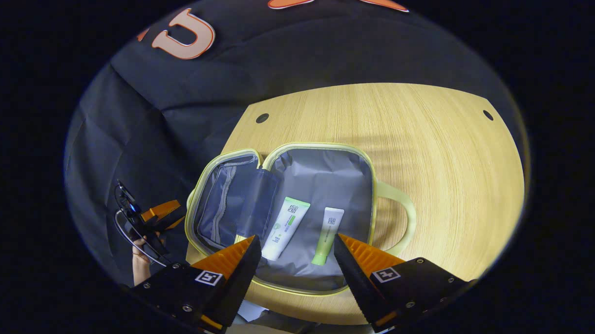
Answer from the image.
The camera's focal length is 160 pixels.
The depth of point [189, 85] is 40.8cm.
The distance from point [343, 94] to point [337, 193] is 38.1cm.
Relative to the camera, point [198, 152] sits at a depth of 70.6cm.
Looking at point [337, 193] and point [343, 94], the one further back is point [343, 94].
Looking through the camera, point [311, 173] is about 35.6cm away.
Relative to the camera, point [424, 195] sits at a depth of 23.9cm.
